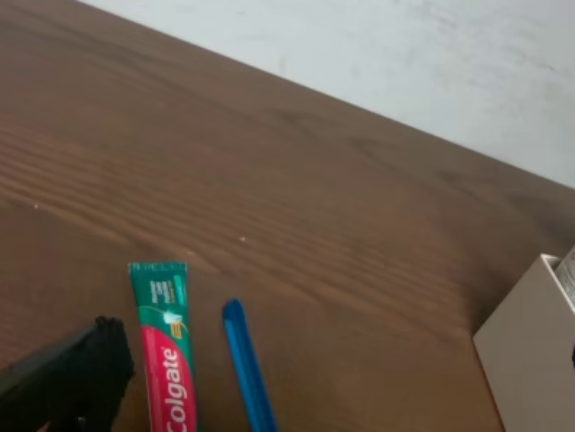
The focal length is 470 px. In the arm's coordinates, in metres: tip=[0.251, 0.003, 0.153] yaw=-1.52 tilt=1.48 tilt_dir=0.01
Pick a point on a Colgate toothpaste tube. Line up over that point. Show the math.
Colgate toothpaste tube: at (158, 279)
Going straight down, the gripper lands: below the picture
Gap right in the picture ≈ -0.055 m
Gap up in the picture ≈ 0.143 m
Picture right, in the arm's axes = (cos(yaw), sin(yaw)) = (cos(-1.52), sin(-1.52)) = (0.051, -0.999)
Picture up, in the arm's axes = (-sin(yaw), cos(yaw)) = (0.999, 0.051)
Move = gap right · picture right + gap up · picture up = -0.055 · (0.051, -0.999) + 0.143 · (0.999, 0.051) = (0.140, 0.062) m
Target = tip + move = (0.251, 0.003) + (0.140, 0.062) = (0.391, 0.065) m
Distance to move = √(0.140² + 0.062²) = 0.153 m
Lined up before the move (within 0.02 m)? 0.153 ≥ 0.02, so no
